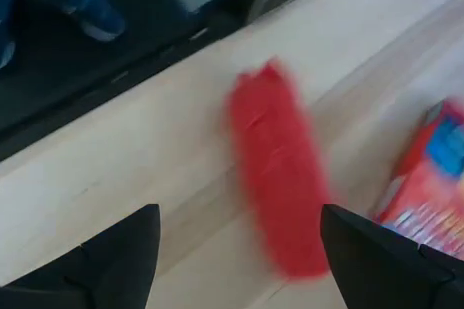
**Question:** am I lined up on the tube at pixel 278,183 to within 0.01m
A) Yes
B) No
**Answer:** B) No

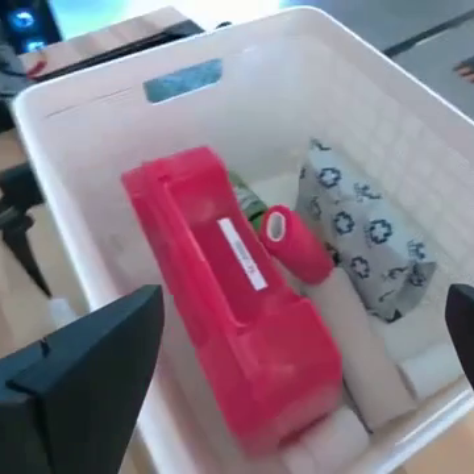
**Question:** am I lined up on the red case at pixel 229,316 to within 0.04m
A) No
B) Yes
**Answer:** A) No

